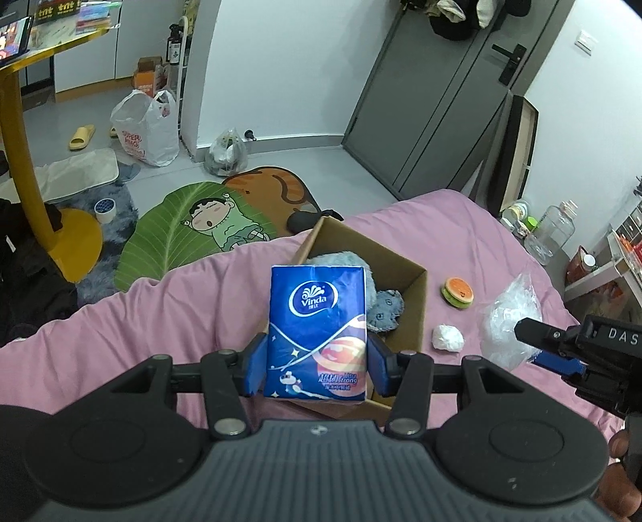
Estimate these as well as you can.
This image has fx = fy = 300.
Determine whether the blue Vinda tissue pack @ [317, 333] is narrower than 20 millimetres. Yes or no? No.
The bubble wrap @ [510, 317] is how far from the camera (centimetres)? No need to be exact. Approximately 18 centimetres.
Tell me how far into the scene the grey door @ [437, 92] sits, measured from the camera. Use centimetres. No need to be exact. Approximately 114 centimetres.
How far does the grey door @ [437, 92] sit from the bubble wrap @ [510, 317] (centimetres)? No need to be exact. Approximately 135 centimetres.
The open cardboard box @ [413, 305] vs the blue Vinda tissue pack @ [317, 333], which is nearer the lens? The blue Vinda tissue pack.
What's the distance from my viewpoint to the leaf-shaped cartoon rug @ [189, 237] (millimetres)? Approximately 947 millimetres.
